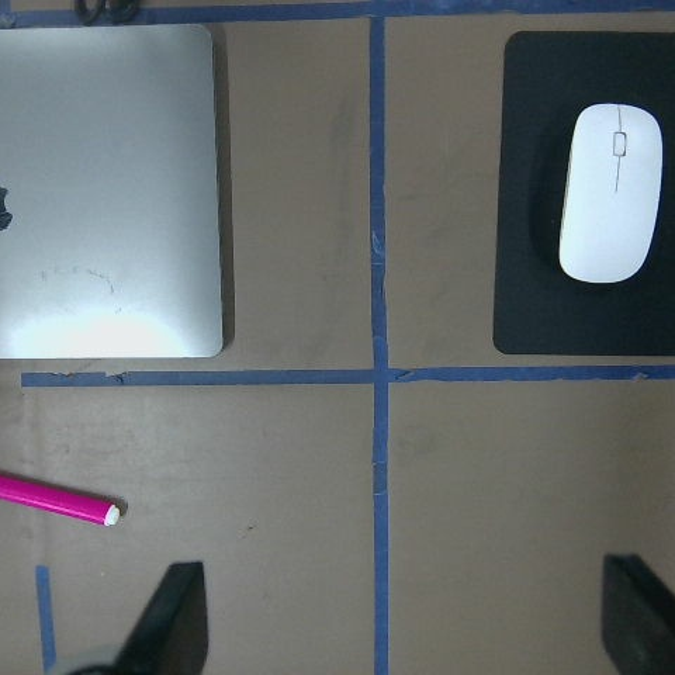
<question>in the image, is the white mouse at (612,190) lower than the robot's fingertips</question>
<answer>No</answer>
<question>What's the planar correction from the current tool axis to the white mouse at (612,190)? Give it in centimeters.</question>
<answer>Right by 15.0 cm, up by 12.1 cm</answer>
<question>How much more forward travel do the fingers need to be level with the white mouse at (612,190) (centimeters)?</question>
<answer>26.3 cm</answer>
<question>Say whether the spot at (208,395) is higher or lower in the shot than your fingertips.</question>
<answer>Higher</answer>
